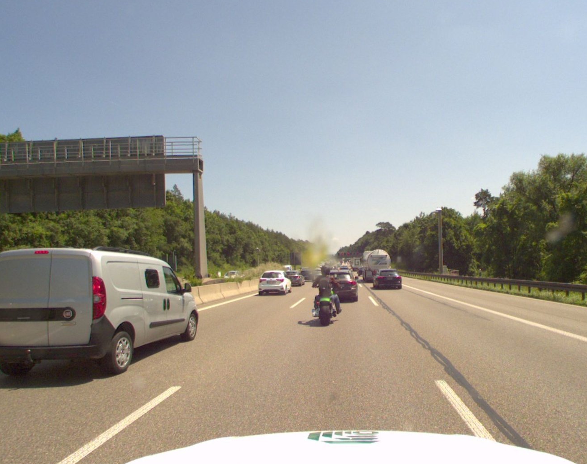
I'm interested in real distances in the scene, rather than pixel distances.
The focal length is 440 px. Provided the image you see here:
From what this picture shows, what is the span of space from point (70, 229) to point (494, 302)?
172 feet

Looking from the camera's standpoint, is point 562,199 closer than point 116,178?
No

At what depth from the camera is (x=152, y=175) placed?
25427 mm

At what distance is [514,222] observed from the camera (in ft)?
158

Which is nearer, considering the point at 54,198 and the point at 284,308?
the point at 284,308

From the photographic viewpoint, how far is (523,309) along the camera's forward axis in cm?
1420

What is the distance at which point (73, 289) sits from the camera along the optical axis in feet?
19.5

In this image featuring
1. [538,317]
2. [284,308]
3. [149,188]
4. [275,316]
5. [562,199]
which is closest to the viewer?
[538,317]

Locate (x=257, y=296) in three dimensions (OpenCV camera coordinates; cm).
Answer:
(-198, 383, 2582)

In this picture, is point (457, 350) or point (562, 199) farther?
point (562, 199)

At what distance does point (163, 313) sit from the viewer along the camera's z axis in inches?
323

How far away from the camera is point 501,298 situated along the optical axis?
19.5 meters

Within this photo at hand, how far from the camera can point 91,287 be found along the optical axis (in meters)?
6.17

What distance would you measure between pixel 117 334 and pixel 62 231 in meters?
54.4

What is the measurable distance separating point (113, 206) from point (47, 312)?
2151cm

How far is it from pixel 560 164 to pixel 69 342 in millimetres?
47031

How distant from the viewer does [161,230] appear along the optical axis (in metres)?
82.0

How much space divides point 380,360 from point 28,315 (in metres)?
5.03

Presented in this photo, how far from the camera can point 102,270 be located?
6.42 meters

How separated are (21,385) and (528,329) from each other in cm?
997

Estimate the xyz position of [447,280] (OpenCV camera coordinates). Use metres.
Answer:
(14.60, 4.55, 39.16)

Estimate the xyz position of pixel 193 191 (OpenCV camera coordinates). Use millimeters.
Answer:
(-5172, -2037, 24241)

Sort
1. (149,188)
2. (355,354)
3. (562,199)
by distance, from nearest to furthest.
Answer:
(355,354) → (149,188) → (562,199)
